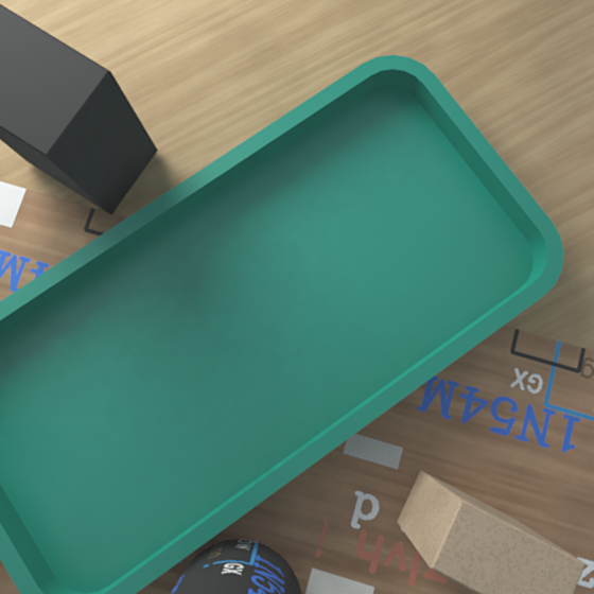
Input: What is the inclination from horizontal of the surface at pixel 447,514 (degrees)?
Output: about 90 degrees
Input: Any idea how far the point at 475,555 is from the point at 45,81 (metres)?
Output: about 0.266 m
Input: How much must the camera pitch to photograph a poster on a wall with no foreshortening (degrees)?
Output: about 81 degrees
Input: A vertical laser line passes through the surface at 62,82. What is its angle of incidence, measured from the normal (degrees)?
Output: about 0 degrees
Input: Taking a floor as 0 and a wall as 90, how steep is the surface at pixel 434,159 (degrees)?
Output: about 0 degrees
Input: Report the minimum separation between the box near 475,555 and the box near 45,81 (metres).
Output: about 0.222 m
